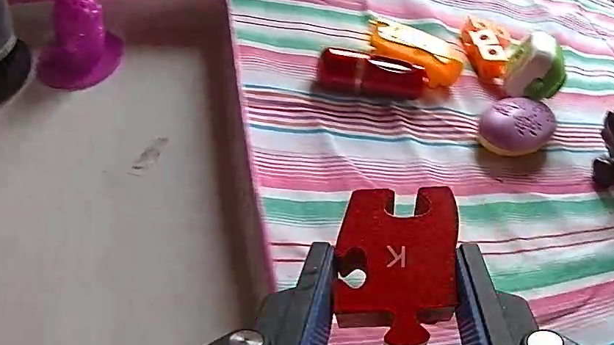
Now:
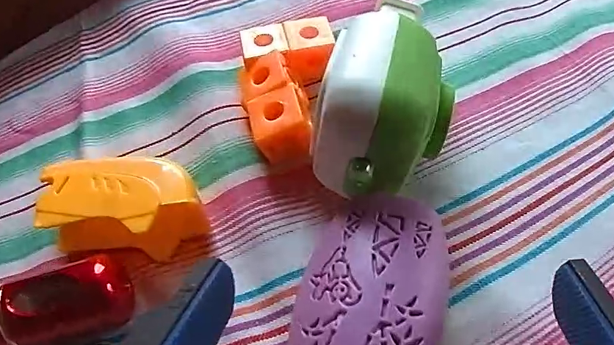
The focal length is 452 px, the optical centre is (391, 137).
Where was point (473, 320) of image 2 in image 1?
[557, 159]
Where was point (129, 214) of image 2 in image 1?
[438, 54]
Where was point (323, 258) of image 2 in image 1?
[520, 102]
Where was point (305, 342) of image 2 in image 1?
[519, 120]
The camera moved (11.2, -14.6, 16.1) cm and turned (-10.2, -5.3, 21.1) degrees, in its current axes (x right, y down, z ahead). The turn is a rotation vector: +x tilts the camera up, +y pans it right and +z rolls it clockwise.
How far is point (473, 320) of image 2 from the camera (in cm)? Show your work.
Same point in image 1: (557, 159)
Lens distortion: too large to triangulate
Depth by eye ≈ 13.5 cm
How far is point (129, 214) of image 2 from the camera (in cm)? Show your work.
Same point in image 1: (438, 54)
Lens distortion: too large to triangulate
Depth by eye ≈ 12.7 cm
